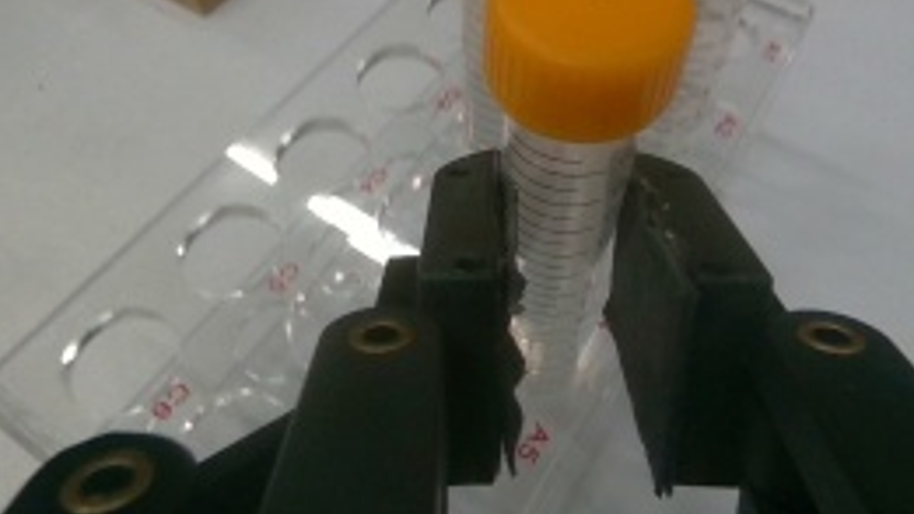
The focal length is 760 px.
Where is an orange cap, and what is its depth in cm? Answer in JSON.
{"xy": [593, 12], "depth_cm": 6.0}
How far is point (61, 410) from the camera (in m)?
0.112
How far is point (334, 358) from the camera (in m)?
0.068
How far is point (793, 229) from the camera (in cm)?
21.5
